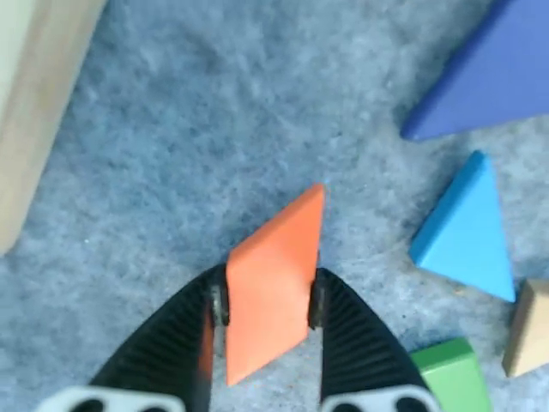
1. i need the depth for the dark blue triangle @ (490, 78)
Maybe 8.8 centimetres.
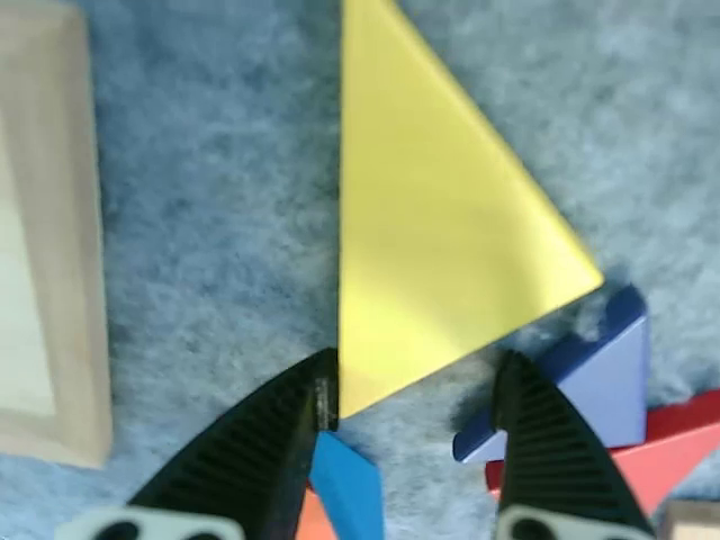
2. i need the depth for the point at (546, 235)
Maybe 8.8 centimetres.
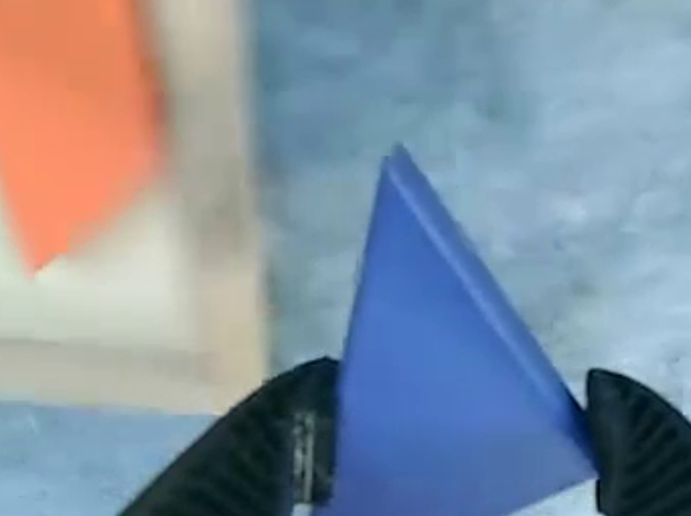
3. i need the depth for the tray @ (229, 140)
Maybe 13.3 centimetres.
